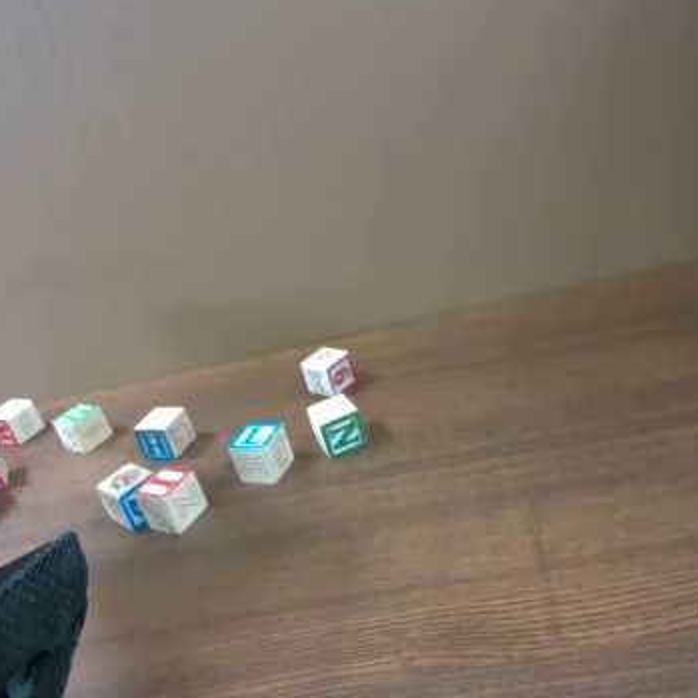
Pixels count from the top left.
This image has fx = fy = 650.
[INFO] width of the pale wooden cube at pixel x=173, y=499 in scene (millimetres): 42
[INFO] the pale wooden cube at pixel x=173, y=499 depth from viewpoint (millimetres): 411
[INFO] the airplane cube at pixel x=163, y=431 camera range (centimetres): 48.8
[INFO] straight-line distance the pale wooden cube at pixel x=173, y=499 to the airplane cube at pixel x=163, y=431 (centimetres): 9.0
